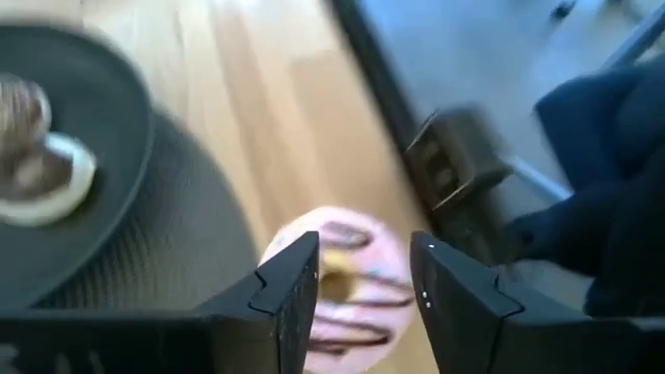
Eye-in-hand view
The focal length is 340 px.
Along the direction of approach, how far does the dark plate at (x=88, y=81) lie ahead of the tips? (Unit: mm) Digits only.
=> 140
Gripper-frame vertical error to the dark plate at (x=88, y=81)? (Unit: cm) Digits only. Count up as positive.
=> 4.8
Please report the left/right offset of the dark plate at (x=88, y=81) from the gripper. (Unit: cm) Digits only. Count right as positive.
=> -17.8
